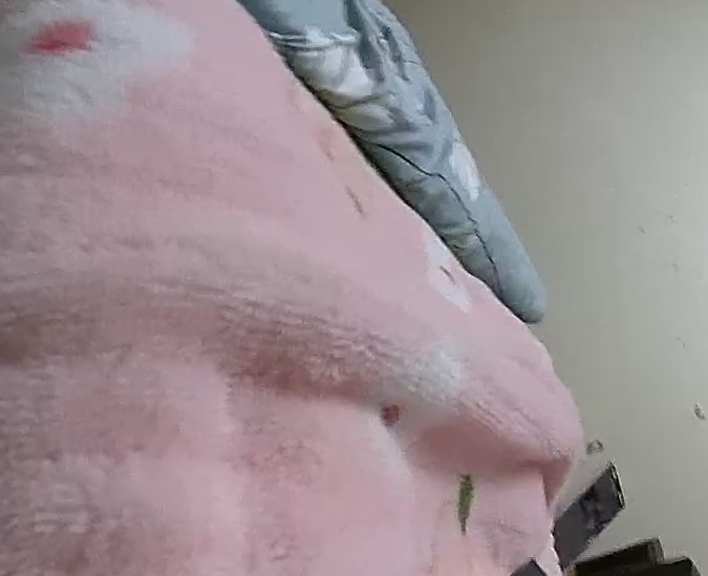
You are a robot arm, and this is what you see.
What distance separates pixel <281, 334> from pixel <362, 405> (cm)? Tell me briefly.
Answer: The direct distance between pixel <281, 334> and pixel <362, 405> works out to 2.1cm.
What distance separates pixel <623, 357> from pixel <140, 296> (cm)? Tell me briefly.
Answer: The direct distance between pixel <623, 357> and pixel <140, 296> works out to 225.6cm.
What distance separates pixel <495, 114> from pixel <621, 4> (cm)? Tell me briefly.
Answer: The direct distance between pixel <495, 114> and pixel <621, 4> works out to 81.7cm.
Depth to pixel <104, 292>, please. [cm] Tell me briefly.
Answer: From where the picture was taken, pixel <104, 292> is about 6.6cm away.
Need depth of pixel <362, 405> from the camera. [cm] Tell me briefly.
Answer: From where the picture was taken, pixel <362, 405> is about 9.5cm away.
